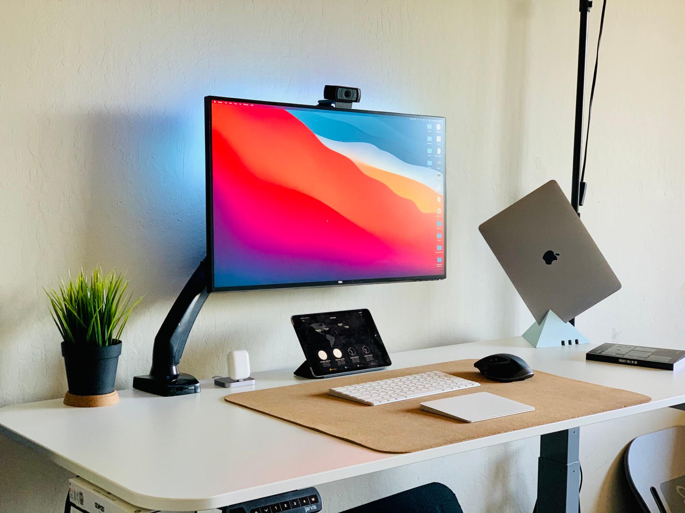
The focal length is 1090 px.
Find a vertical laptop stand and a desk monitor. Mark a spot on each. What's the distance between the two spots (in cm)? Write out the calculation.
Vertical laptop stand: at (553, 333), depth ≈ 269.3 cm
Desk monitor: at (322, 195), depth ≈ 240.6 cm
Difference across the image ≈ 65.5 cm
Depth difference = 269.3 − 240.6 = 28.7 cm
Total distance = √(difference across the image² + depth difference²) = √(65.5² + 28.7²) = 71.5 cm
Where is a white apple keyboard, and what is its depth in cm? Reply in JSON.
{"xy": [402, 388], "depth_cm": 214.2}
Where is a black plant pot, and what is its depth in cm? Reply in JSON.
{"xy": [91, 368], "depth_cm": 203.0}
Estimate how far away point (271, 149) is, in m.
2.313
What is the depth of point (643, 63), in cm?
325.3
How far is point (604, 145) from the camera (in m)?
3.162
